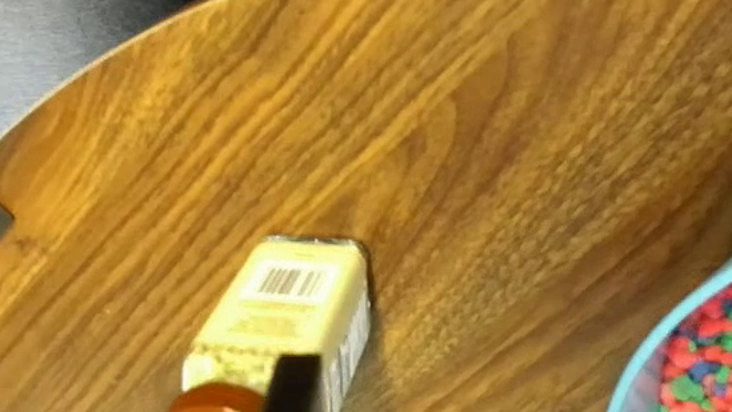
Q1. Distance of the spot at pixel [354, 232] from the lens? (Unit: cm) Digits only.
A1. 35.8

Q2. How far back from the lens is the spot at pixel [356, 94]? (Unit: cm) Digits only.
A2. 33.3

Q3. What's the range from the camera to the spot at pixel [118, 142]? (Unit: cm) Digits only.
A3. 36.2

